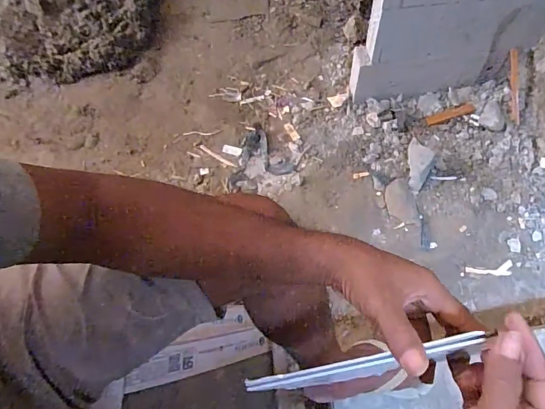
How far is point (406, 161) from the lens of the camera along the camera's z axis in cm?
124.8

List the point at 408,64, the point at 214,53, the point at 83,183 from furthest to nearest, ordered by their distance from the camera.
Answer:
the point at 214,53 → the point at 408,64 → the point at 83,183

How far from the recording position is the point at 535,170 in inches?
44.56

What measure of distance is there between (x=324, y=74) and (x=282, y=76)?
15.2 cm

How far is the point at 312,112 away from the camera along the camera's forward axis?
1.406 m

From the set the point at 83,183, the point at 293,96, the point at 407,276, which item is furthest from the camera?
the point at 293,96

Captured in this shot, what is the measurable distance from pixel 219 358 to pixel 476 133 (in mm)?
1004

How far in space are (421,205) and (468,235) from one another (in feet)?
0.524

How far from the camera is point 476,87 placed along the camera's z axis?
1.304 m

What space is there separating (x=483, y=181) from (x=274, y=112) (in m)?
0.734

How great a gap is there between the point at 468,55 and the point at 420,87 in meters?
0.184

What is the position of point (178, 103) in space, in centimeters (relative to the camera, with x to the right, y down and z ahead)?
(-32.5, -36.3, 149.2)

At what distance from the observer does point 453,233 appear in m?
1.134

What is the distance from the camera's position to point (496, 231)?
1.105 metres

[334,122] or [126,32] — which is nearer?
[334,122]

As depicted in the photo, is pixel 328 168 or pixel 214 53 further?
pixel 214 53

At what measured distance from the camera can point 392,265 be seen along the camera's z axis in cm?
34.7

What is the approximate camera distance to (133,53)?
5.131ft

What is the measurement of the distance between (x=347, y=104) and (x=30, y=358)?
45.26 inches

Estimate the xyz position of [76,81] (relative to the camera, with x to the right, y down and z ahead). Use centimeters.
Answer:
(-69.0, -44.6, 155.1)

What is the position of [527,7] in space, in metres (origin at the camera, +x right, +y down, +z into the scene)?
(0.709, -0.549, 1.019)

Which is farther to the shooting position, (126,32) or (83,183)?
(126,32)

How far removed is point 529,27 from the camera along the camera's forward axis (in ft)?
3.554
